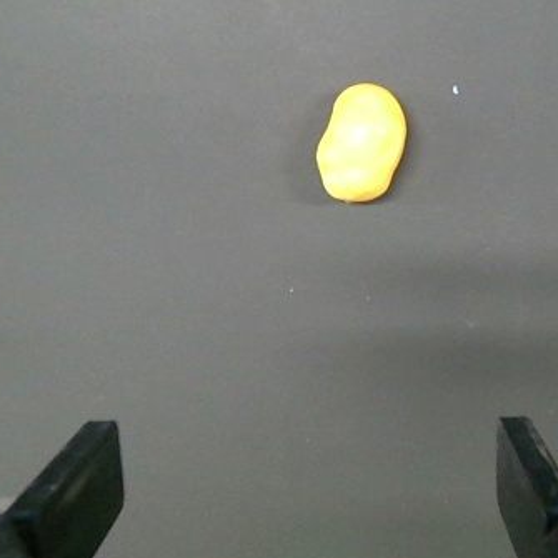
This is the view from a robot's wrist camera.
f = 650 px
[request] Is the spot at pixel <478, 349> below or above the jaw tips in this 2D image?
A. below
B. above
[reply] B
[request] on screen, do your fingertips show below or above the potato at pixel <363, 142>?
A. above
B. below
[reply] B
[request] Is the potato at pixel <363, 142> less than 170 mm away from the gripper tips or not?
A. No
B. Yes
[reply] A
